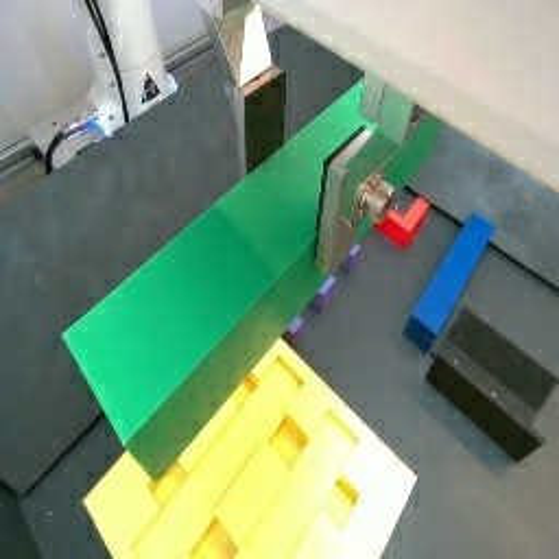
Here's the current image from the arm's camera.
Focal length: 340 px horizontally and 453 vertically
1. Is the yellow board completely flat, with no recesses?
No, the yellow board has several recesses and slots in it.
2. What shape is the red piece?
The red piece looks L-shaped or like a V.
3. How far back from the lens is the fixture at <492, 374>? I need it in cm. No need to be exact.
Roughly 44 centimeters
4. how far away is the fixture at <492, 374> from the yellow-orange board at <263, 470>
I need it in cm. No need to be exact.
Roughly 31 centimeters
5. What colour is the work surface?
The work surface is dark grey.
